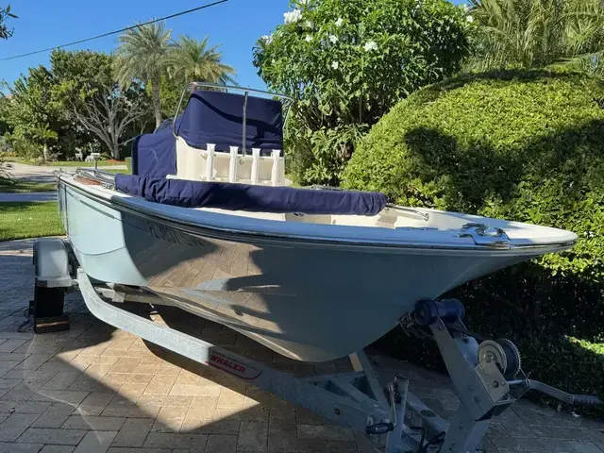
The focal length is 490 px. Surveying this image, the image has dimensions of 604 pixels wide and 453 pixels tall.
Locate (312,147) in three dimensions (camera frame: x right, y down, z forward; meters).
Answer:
(0.17, -1.27, 7.95)

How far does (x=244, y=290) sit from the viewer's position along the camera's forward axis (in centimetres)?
268

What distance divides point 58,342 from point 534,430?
3930 millimetres

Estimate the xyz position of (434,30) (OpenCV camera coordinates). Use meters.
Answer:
(1.89, -2.80, 7.05)

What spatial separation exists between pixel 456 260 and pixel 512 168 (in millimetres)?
2007

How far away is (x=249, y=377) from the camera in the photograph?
9.87 feet

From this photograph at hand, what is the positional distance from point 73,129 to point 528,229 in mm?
45119

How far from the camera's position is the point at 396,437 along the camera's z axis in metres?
2.38

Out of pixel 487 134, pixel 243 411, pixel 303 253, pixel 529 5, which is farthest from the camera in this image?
pixel 529 5

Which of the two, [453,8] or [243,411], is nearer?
[243,411]

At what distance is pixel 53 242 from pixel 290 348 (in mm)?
3062

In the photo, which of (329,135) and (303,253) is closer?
(303,253)

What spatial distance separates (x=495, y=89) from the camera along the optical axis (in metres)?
4.59

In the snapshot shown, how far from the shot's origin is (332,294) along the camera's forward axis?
248cm

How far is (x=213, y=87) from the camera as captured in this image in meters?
4.36

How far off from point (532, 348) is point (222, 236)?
280 cm

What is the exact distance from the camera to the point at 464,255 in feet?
7.32

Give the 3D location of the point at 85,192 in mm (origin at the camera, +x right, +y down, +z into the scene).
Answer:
(-1713, -265, 3904)

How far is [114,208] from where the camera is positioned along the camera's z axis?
3.36 metres

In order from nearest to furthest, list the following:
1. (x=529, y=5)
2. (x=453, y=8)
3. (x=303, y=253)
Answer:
(x=303, y=253) < (x=453, y=8) < (x=529, y=5)

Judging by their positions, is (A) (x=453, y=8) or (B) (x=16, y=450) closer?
(B) (x=16, y=450)

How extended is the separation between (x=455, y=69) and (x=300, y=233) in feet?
20.8

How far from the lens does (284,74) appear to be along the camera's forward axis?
23.6ft
